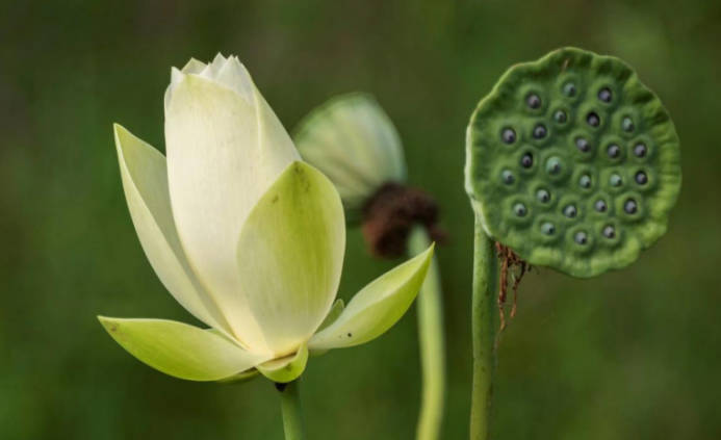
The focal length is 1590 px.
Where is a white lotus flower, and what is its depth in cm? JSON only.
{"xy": [243, 239], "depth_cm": 67.3}
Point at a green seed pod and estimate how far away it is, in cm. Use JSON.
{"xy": [572, 162], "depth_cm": 70.5}
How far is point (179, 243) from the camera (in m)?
0.72
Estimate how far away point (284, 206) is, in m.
0.67
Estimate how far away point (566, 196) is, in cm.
70.6
